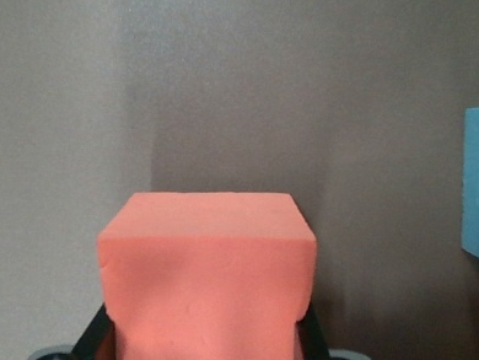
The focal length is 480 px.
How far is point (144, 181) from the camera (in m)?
0.21
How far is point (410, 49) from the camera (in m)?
0.20
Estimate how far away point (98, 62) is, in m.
0.20
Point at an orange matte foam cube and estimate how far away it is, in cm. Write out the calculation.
Pixel: (208, 270)
Opposite edges: (108, 310), (303, 310)
Apparent size = 303 − 108 = 195 px
Actual size ≈ 5.5 cm
Distance = focal length × actual size ÷ apparent size = 480 × 5.5 ÷ 195 = 13.5 cm
